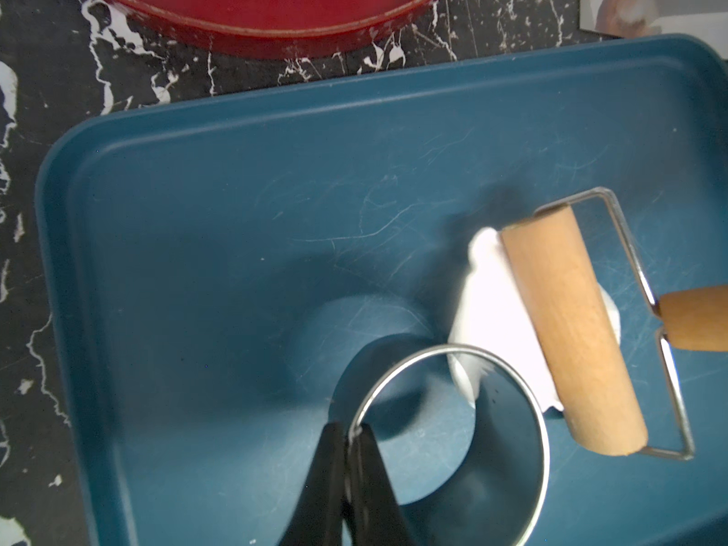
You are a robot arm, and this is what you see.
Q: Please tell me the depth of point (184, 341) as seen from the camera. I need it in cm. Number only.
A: 14.0
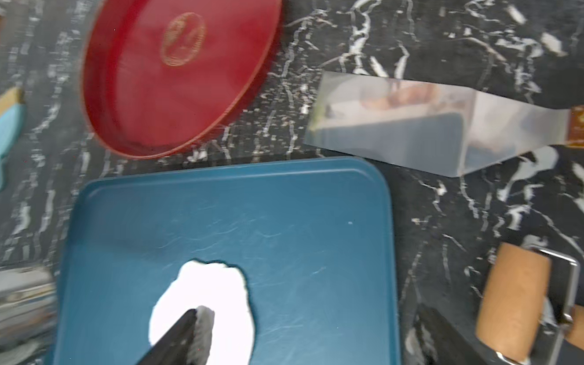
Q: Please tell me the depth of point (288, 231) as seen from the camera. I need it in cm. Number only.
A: 27.2
